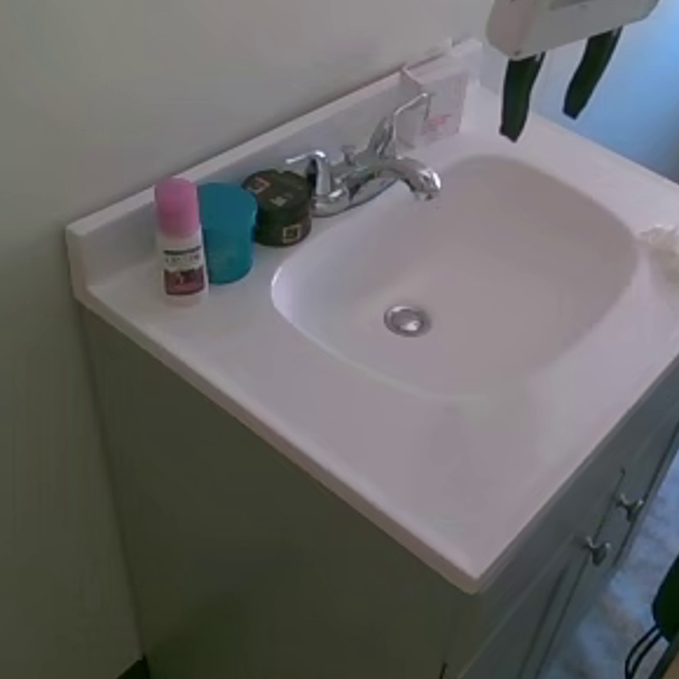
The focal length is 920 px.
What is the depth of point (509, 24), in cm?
72.2
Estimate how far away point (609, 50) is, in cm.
84.6
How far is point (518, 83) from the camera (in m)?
0.794
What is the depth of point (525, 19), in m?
0.715
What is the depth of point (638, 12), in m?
0.823
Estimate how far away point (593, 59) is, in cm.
84.7
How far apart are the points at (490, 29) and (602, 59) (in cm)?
15.7
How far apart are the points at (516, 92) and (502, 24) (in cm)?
8.6
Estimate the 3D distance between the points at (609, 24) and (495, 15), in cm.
12.9
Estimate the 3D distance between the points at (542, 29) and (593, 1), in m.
0.061
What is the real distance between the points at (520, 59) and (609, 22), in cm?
9.3
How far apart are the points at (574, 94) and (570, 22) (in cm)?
12.5
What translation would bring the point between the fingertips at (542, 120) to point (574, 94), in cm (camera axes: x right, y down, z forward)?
3.3, -2.7, 1.2
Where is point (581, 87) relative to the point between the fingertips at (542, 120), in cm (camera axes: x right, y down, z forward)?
3.8, -3.2, 0.3
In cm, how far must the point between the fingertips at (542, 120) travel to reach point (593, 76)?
6.2
